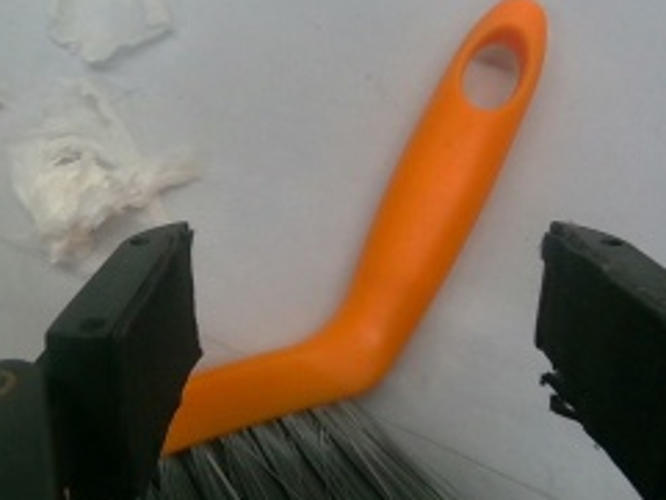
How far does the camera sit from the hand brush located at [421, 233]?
The hand brush located at [421, 233] sits about 15.1 centimetres away.
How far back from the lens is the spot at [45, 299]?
It's about 16.8 centimetres away.
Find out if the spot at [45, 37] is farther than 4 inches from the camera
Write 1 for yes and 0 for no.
1
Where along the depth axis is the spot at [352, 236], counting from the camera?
Close to 16.8 centimetres.
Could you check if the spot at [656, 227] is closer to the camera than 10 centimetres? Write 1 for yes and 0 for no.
0
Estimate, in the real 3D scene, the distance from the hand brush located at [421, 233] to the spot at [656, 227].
Approximately 6.6 centimetres.
